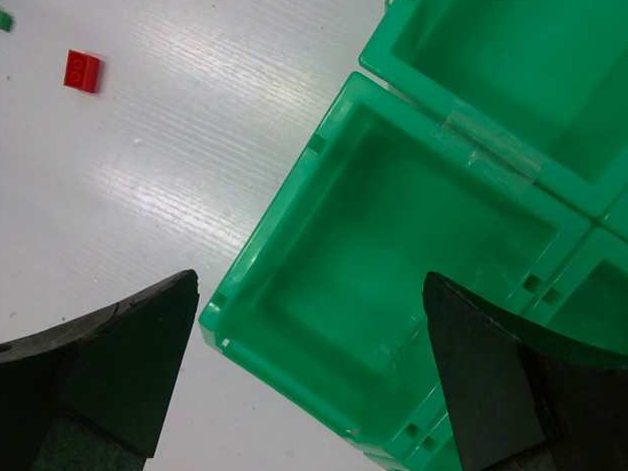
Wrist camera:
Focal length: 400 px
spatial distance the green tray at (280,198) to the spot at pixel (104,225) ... 17.4 cm
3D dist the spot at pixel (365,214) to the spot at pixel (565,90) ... 13.4 cm
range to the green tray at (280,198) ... 18.0 cm
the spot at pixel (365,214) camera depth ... 25.1 cm
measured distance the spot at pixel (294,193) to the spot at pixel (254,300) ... 11.3 cm
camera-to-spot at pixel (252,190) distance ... 26.4 cm
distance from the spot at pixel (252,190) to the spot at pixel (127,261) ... 10.9 cm
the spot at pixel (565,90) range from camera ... 21.8 cm
